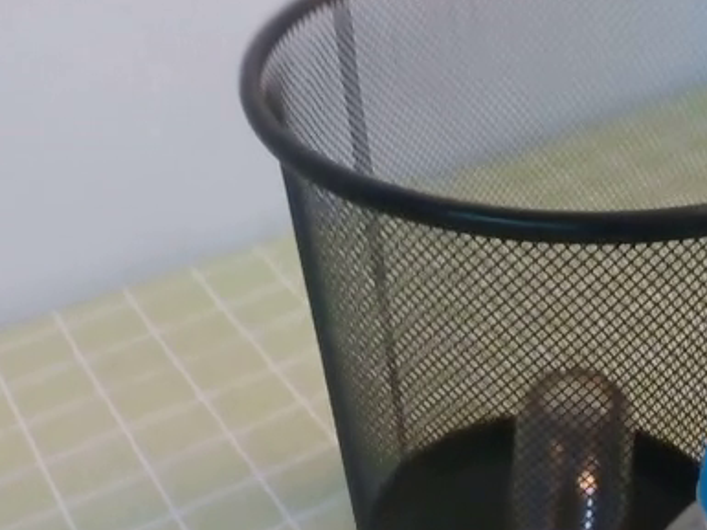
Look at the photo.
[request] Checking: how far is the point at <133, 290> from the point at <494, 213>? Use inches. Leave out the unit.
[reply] 20.5
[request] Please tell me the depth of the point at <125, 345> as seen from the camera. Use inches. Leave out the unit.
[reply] 28.7
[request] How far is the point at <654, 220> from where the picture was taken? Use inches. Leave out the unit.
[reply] 11.6
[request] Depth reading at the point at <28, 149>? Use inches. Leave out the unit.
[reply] 27.7
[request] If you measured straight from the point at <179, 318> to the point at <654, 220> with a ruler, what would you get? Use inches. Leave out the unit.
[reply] 19.6
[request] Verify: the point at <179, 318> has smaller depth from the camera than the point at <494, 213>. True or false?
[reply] false
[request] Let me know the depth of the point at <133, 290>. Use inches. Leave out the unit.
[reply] 30.8
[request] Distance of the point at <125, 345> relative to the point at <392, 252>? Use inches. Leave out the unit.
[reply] 16.7
